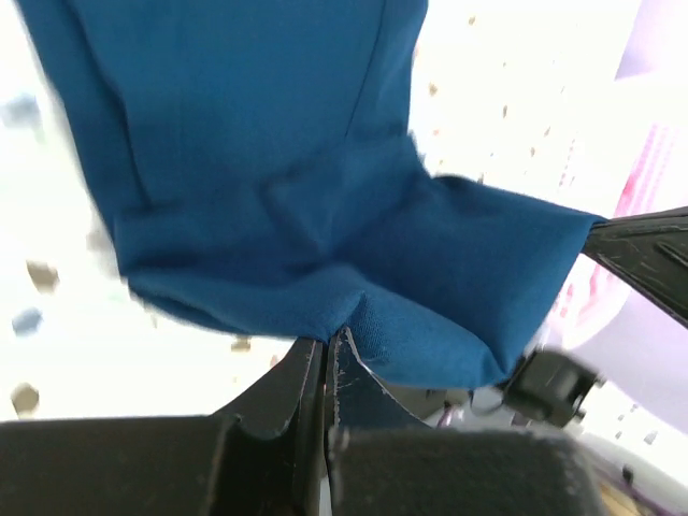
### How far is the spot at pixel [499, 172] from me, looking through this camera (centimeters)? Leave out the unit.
47.7

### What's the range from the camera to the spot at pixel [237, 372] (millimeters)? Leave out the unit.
315

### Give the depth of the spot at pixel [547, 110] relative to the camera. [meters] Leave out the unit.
0.503

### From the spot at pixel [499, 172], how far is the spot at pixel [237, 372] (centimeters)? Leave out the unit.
35.4

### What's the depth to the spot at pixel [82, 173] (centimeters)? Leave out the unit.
20.3

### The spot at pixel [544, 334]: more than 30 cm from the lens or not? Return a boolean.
True

